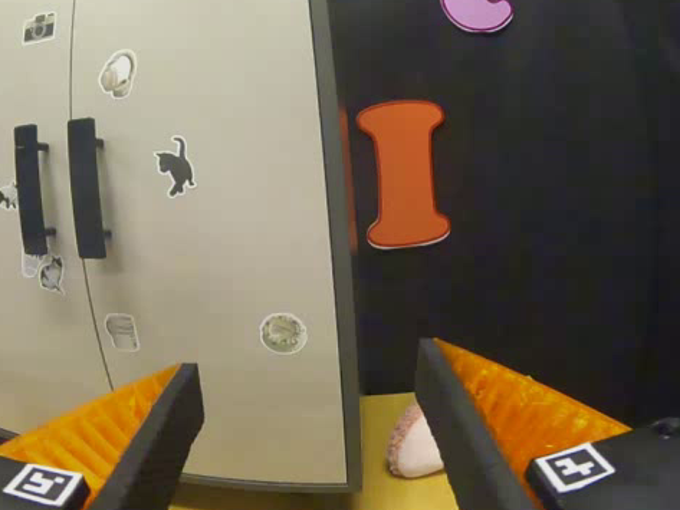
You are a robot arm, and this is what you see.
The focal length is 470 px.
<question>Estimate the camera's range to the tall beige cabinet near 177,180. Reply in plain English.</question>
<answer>The tall beige cabinet near 177,180 is at a depth of 39.2 cm.</answer>
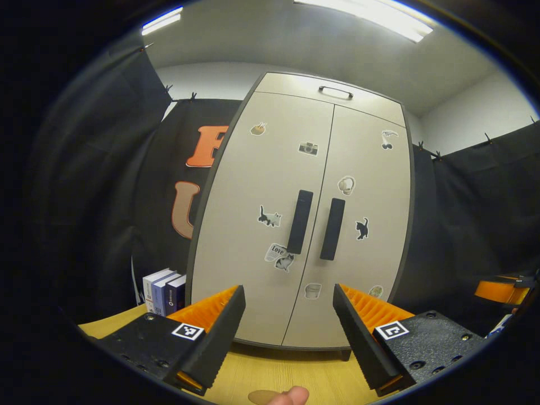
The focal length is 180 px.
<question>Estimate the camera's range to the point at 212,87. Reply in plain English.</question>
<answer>The point at 212,87 is at a depth of 99.0 cm.</answer>
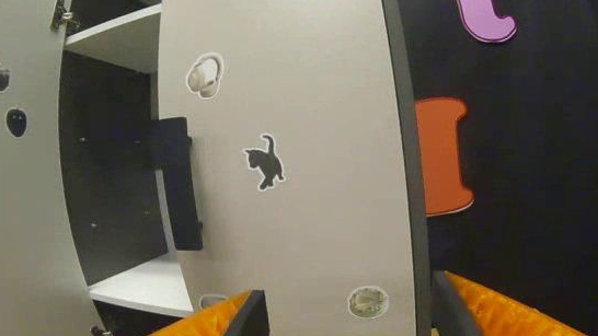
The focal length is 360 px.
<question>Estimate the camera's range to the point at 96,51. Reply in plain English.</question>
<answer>The point at 96,51 is at a depth of 52.4 cm.</answer>
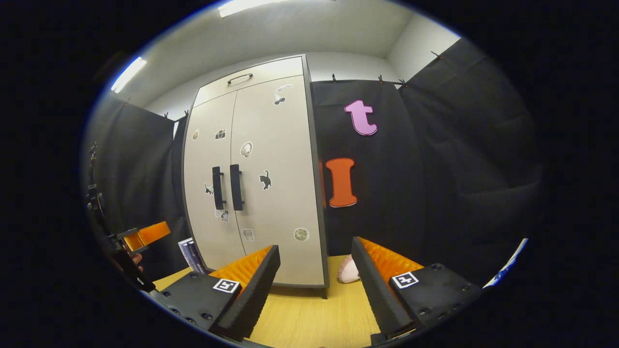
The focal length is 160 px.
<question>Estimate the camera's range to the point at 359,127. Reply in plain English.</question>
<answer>The point at 359,127 is at a depth of 89.3 cm.</answer>
